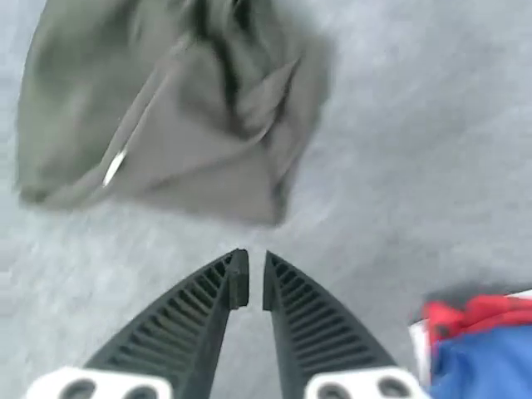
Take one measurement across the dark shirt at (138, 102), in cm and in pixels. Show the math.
True span ≈ 19.1 cm
Edges: (20, 94), (318, 116)
Span in the image = √((318 − 20)² + (116 − 94)²) = 299 px
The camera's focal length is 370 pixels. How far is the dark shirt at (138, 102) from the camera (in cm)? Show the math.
Depth = focal length × true span ÷ span in the image = 370 × 19.1 ÷ 299 = 23.6 cm
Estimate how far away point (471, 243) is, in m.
0.280
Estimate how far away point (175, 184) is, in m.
0.253
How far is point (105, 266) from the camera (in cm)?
25.5
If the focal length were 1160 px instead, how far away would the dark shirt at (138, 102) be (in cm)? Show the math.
Depth = focal length × true span ÷ span in the image = 1160 × 19.1 ÷ 299 = 74.1 cm
